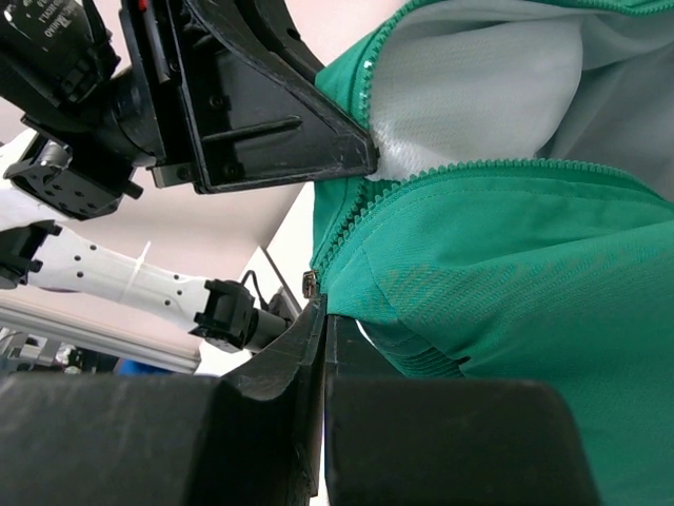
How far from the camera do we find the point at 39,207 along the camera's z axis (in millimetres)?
318

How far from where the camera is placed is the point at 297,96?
159 millimetres

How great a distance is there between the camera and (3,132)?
633mm

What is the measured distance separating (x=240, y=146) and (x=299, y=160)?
34mm

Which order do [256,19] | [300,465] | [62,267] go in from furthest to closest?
[62,267], [256,19], [300,465]

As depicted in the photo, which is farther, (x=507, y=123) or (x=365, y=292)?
(x=507, y=123)

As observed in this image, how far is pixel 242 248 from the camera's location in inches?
34.72

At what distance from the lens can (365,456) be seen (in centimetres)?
3.0

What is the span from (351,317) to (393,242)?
0.029 meters

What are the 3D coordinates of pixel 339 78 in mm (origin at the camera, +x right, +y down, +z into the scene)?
(-3, -67, 161)

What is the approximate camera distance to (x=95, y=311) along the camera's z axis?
797mm

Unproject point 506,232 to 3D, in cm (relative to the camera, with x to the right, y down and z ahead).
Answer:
(5.2, -0.6, 13.3)

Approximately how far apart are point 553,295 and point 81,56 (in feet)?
0.804

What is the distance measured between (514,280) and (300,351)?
0.202 ft

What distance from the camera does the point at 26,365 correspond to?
86.5 centimetres

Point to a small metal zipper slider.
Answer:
(311, 280)

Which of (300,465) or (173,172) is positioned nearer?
(300,465)

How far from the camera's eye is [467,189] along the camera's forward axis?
13.8 cm
